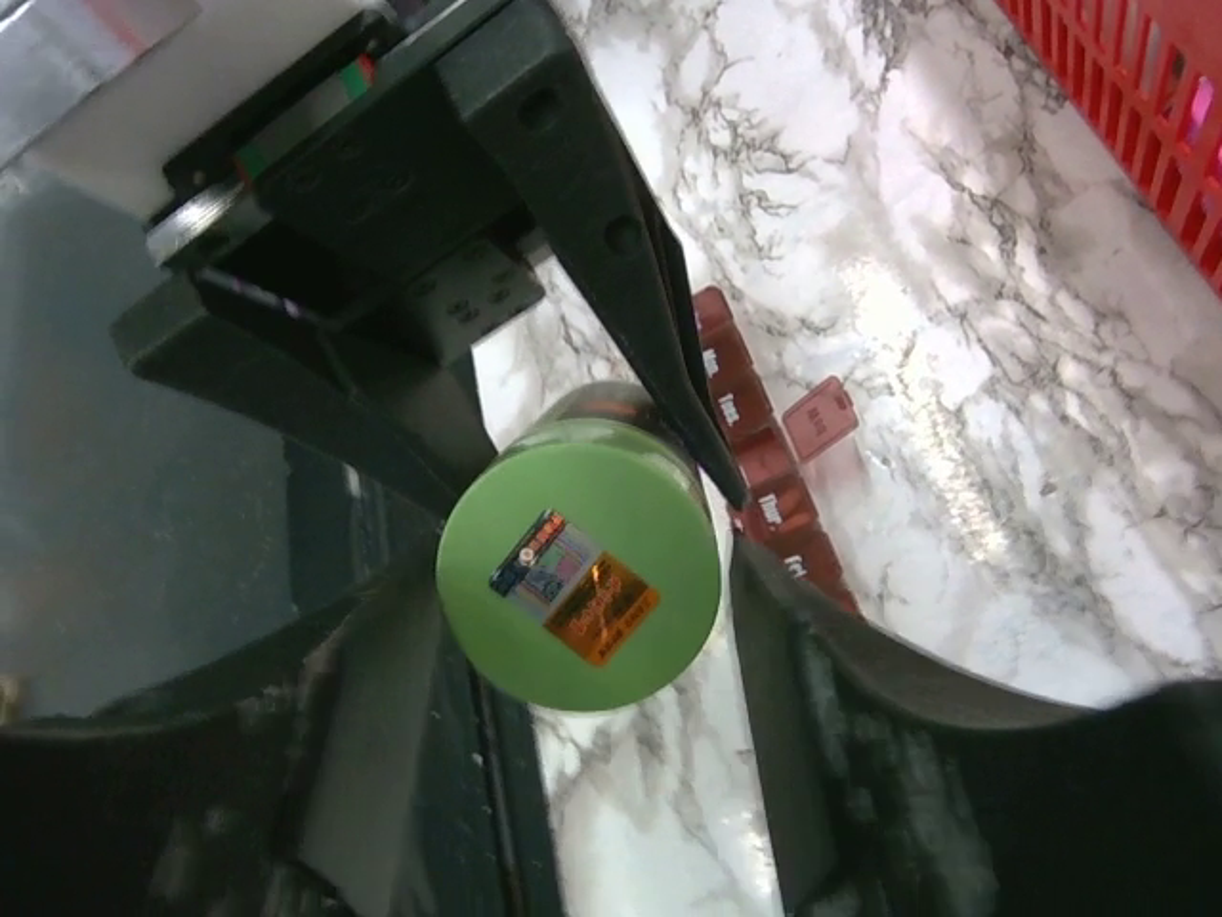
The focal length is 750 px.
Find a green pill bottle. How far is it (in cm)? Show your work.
Position in the image: (579, 568)
Opposite edges: (507, 449), (663, 687)
Size in pixels = sqrt((663 - 507)^2 + (687 - 449)^2) = 285 px
Real size: about 5.0 cm
Depth = focal length * real size / size in pixels = 750 * 5.0 / 285 = 13.2 cm
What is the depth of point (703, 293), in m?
0.402
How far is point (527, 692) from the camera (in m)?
0.135
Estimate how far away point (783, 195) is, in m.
0.426
